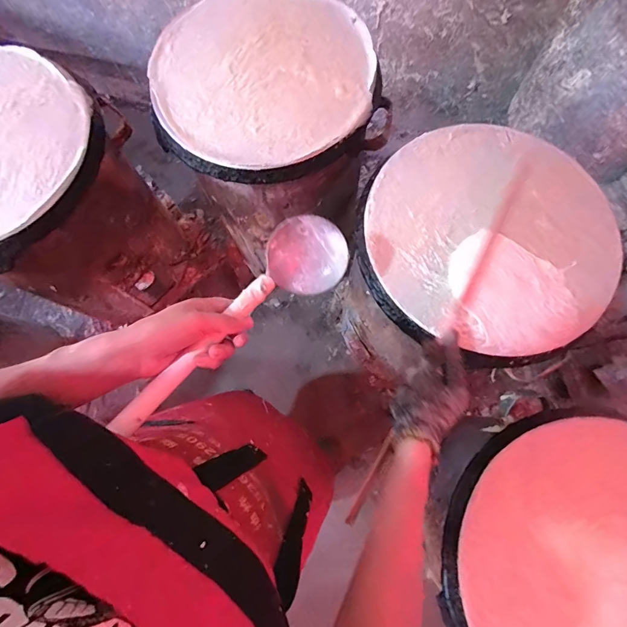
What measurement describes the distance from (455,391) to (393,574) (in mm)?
192

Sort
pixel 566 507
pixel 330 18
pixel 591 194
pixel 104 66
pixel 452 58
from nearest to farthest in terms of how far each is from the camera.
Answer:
pixel 566 507, pixel 591 194, pixel 330 18, pixel 452 58, pixel 104 66

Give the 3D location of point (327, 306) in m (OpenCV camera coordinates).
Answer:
(0.046, -0.023, 1.294)

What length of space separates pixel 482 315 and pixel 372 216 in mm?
214

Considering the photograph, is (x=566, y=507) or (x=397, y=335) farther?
(x=397, y=335)

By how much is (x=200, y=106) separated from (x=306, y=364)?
89.3 centimetres

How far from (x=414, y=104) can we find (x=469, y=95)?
17.2cm

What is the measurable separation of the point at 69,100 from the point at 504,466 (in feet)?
2.802

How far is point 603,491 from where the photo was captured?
49.7 centimetres

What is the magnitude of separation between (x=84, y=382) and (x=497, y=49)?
1283 mm

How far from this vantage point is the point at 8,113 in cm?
61.1

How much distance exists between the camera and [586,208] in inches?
23.13

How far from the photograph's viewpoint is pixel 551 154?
0.602 metres

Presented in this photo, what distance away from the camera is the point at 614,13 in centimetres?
64.5

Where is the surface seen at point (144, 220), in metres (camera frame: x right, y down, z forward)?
(-0.349, -0.193, 0.793)

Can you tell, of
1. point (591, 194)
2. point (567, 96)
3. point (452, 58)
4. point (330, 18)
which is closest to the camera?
point (591, 194)

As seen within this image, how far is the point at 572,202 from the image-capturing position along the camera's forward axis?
0.587m

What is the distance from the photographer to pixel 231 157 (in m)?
0.602

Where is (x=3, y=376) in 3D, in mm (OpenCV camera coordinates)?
(-256, 52, 318)

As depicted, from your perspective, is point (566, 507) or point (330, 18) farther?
point (330, 18)

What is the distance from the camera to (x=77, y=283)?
0.767m

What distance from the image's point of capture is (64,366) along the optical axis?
318 millimetres

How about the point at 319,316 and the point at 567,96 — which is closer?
the point at 567,96
